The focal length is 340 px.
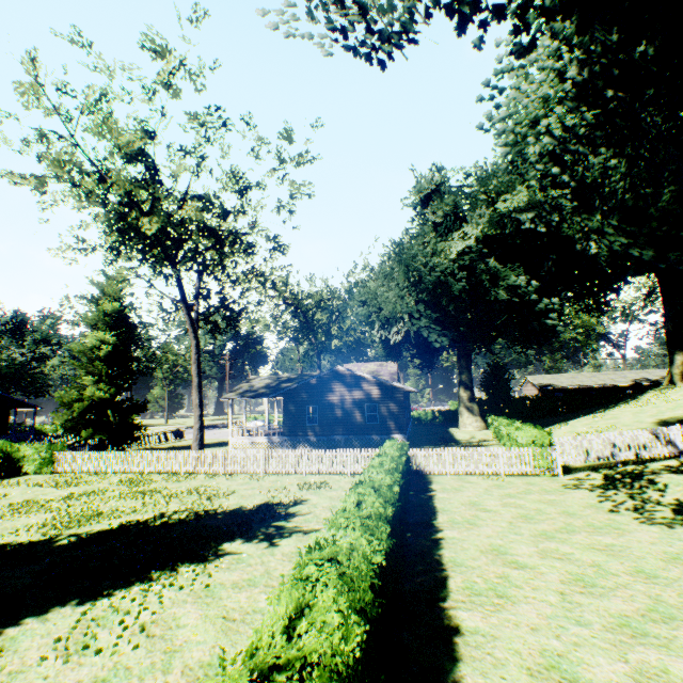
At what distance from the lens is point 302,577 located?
4535 millimetres

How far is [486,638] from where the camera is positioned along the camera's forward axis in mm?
5688

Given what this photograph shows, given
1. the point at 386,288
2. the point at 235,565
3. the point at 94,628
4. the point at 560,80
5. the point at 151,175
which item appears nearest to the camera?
the point at 94,628

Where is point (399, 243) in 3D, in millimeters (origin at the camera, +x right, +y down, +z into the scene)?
(4396, -7381, 25812)

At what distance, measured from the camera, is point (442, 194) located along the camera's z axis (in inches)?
1214

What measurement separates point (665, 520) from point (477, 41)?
14711 millimetres

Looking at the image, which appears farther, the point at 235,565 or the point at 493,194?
the point at 493,194

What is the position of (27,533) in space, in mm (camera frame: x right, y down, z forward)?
(-10569, 6442, 11484)

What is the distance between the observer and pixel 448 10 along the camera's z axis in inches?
231

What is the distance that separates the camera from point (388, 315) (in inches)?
1280

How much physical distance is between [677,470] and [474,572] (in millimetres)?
12786

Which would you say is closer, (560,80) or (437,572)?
(437,572)

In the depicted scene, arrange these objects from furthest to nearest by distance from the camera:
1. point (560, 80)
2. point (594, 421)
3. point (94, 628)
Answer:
point (594, 421) → point (560, 80) → point (94, 628)

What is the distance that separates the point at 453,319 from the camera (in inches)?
1224

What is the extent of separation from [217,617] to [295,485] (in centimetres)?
1016

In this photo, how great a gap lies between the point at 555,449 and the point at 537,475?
61.0 inches

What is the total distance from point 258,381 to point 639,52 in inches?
1242

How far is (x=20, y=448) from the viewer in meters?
22.4

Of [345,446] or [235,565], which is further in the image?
[345,446]

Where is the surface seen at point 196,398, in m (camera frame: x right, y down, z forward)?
(-9.38, 3.70, 22.14)

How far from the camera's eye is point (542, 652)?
5.34 meters

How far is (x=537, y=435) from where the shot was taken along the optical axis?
650 inches

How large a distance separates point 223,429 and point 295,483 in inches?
1560
